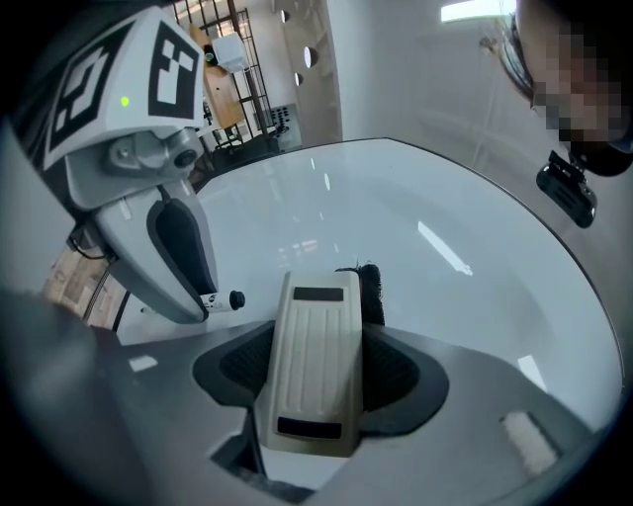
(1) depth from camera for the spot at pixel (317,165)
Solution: 15.6 inches
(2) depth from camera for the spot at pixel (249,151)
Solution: 69.9 inches
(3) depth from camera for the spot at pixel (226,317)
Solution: 5.2 inches
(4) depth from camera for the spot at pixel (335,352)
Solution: 2.9 inches
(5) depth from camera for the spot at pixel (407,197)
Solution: 9.1 inches
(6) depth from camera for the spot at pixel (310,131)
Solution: 109.2 inches
